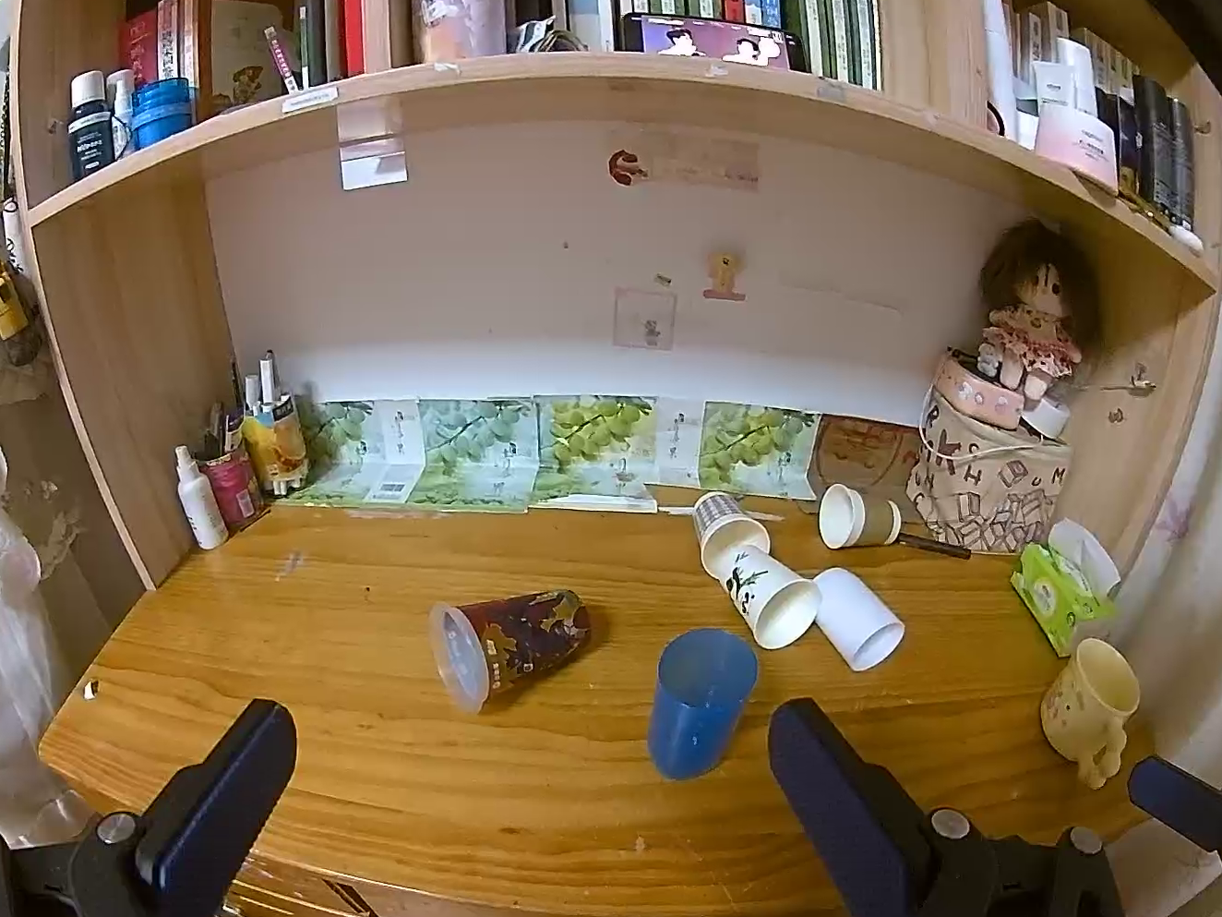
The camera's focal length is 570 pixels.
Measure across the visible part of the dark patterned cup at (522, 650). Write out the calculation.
Physical size: about 12.3 cm
Edges: (435, 661), (585, 643)
Apparent size = sqrt((585 - 435)^2 + (661 - 643)^2) = 151 px
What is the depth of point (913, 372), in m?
0.584
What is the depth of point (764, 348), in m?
0.610
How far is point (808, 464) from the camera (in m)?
0.688
